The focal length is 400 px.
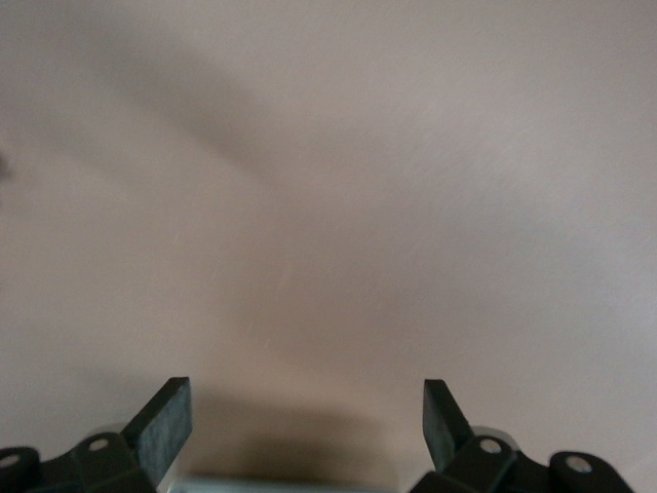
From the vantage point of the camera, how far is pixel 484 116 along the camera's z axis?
28.3cm

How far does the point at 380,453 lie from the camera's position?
1.525 ft

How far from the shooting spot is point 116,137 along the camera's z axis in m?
0.27

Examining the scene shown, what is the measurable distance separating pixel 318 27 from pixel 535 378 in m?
0.40

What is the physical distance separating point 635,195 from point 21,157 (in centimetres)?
46.7

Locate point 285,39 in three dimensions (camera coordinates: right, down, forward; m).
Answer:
(-0.029, -0.133, 0.250)

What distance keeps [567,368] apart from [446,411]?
0.37 meters

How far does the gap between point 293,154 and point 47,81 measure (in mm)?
161

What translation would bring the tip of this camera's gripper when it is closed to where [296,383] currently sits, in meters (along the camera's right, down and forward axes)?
(-0.025, 0.070, 0.233)

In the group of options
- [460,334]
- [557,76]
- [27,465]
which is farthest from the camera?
[460,334]

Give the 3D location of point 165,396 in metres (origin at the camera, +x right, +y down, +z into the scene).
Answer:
(-0.055, 0.049, 0.132)

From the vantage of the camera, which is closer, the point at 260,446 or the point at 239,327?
the point at 239,327

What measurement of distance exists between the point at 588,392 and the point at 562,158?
0.29 meters

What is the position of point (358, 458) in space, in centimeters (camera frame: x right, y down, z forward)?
(3.2, 24.5, 46.7)

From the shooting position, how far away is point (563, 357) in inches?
16.13

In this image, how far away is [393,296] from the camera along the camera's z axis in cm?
35.3

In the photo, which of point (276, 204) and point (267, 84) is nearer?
point (267, 84)

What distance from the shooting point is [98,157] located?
27.6 centimetres

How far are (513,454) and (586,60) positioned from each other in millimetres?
279

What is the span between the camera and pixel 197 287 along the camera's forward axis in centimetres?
33.4

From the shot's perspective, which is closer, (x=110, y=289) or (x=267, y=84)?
(x=267, y=84)

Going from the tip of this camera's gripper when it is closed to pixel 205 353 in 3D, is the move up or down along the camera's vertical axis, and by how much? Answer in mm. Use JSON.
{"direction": "down", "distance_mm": 34}

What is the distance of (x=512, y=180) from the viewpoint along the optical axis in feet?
1.01

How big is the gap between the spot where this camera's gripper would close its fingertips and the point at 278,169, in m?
0.18

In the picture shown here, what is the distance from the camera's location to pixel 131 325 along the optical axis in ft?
1.14

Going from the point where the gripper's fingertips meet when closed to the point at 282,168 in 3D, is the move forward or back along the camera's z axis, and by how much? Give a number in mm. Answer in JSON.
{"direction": "forward", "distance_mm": 126}

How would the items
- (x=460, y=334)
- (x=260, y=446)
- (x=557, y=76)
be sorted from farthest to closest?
(x=260, y=446) → (x=460, y=334) → (x=557, y=76)
